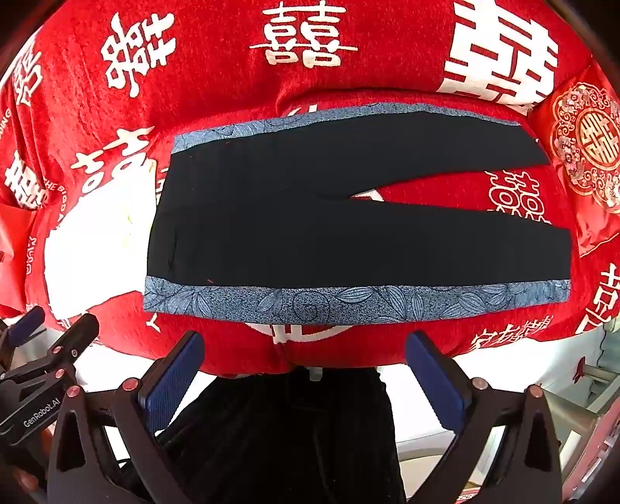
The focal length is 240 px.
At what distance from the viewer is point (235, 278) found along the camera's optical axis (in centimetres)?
34.3

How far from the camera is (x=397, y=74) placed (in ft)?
1.090

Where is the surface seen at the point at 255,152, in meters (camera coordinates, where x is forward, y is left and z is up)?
(0.395, 0.094, 0.200)

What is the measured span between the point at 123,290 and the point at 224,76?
471mm

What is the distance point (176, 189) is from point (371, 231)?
361 mm

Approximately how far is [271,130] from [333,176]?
168 mm

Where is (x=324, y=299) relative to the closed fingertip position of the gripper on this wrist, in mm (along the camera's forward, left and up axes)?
(194, -22, -15)

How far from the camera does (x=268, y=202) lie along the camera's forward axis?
361mm

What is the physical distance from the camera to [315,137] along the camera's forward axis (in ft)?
1.265

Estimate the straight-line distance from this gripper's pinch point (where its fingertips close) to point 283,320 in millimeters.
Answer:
214

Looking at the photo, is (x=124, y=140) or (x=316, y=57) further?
(x=124, y=140)

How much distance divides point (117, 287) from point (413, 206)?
56.4 centimetres

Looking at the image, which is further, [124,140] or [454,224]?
[124,140]

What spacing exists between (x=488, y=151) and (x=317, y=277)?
1.390ft

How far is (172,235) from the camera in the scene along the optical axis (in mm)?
366

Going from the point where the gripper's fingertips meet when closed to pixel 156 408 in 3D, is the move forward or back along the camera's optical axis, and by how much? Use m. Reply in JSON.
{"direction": "back", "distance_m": 0.068}

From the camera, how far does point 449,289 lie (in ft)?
0.984

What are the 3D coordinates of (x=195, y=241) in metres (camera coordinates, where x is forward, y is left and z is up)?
(0.358, 0.182, 0.033)

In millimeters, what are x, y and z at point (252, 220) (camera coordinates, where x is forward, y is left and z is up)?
(356, 85, 63)

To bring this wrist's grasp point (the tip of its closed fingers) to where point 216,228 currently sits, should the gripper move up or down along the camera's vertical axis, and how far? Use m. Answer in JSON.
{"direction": "up", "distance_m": 0.089}

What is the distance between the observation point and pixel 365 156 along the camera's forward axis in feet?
1.184

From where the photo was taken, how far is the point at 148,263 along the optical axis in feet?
1.178

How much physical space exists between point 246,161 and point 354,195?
20.0 cm

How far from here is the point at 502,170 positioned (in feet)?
1.078
